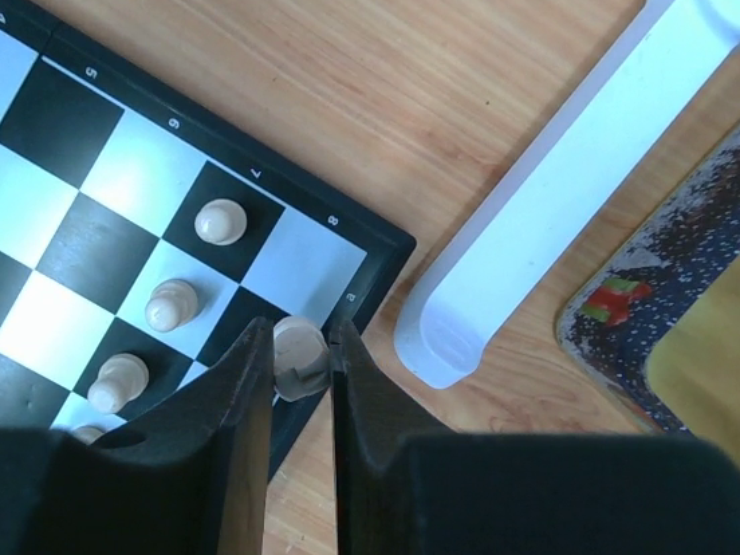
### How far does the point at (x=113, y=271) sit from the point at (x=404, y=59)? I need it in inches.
roughly 5.1 inches

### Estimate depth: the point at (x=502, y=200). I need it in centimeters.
roughly 20.9 centimeters

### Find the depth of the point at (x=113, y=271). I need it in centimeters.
roughly 19.3 centimeters

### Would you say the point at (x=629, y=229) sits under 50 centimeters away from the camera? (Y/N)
Y

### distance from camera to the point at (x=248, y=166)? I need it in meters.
roughly 0.195 meters

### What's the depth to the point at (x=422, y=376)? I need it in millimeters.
roughly 206 millimeters

